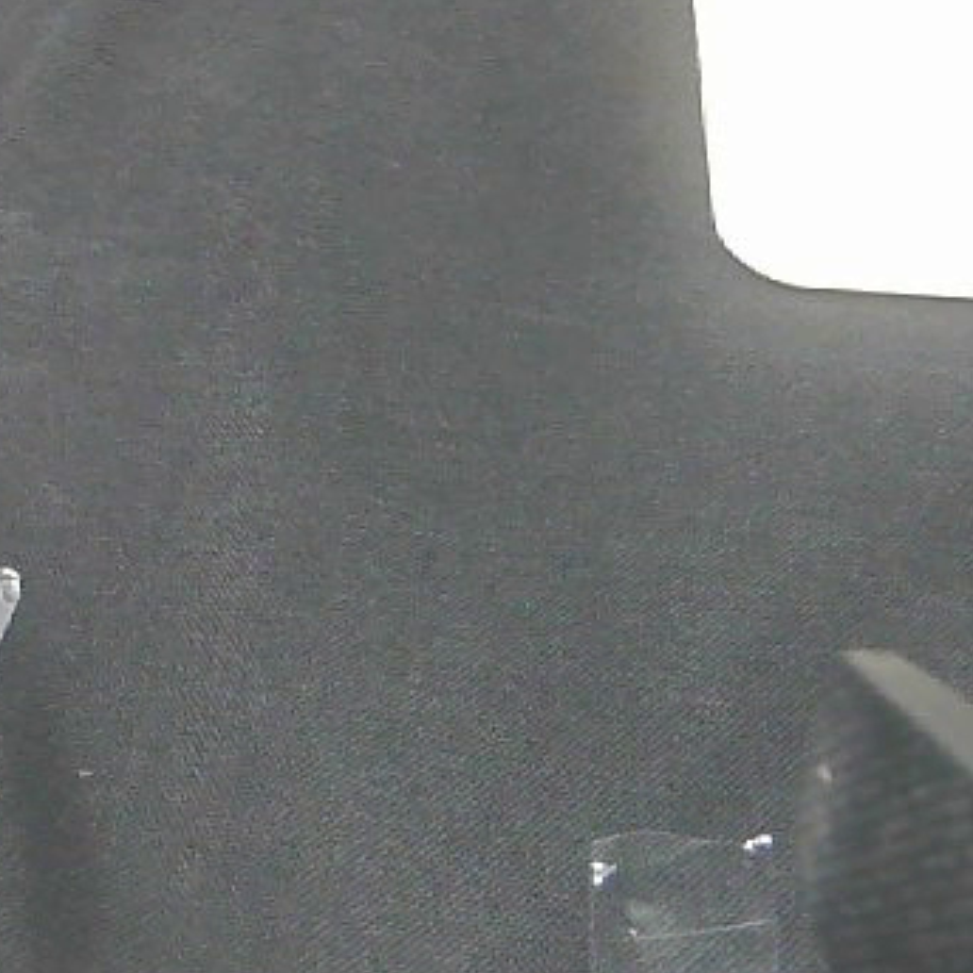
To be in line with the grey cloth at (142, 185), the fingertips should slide 7.4 cm left.
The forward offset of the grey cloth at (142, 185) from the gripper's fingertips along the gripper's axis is 41.8 cm.
